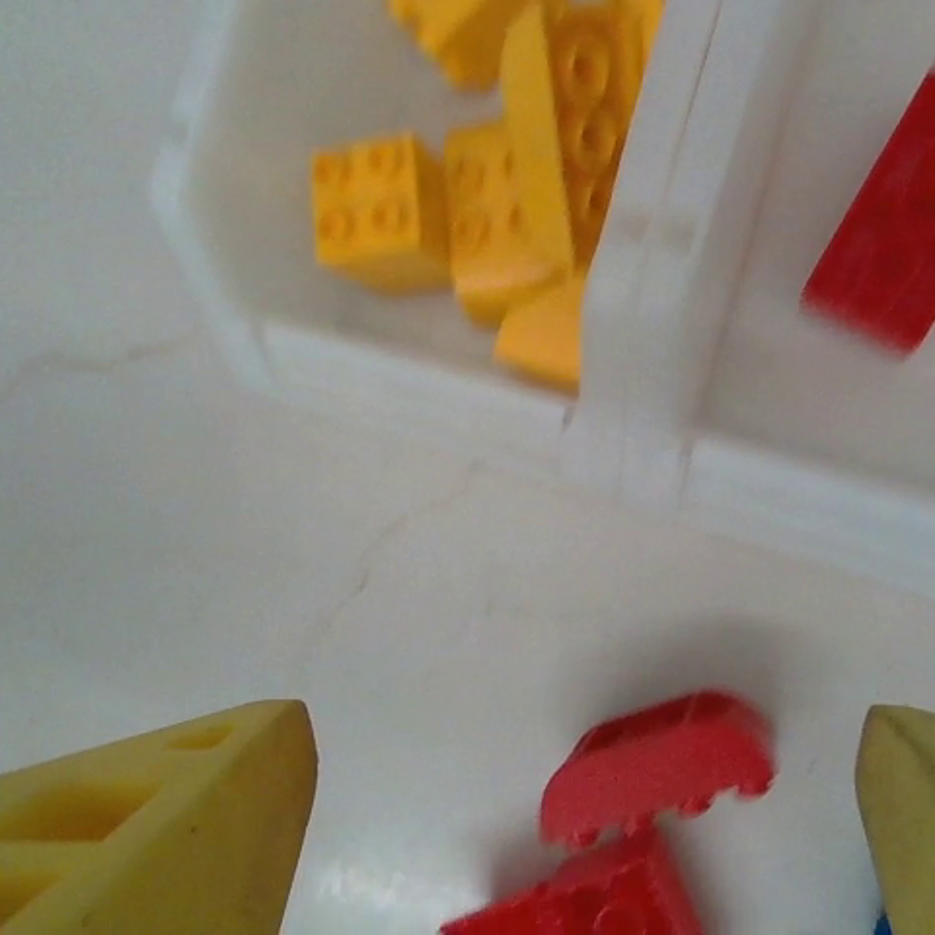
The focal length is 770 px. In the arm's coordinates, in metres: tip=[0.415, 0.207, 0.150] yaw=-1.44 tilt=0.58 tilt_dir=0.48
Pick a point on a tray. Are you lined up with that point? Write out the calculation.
Tray: at (630, 417)
Going straight down, the gripper lands at: (684, 615)
Offset right in the picture: about -0.007 m
Offset up in the picture: about 0.049 m
Picture right, in the arm's axes = (cos(yaw), sin(yaw)) = (cos(-1.44), sin(-1.44)) = (0.130, -0.991)
Picture up, in the arm's axes = (-sin(yaw), cos(yaw)) = (0.991, 0.130)
Move = offset right * picture right + offset up * picture up = -0.007 * (0.130, -0.991) + 0.049 * (0.991, 0.130) = (0.048, 0.013) m
Target = tip + move = (0.415, 0.207) + (0.048, 0.013) = (0.463, 0.220) m
Length of the move = sqrt(0.048^2 + 0.013^2) = 0.050 m
Lined up (within 0.02 m)? 0.050 >= 0.02, so no
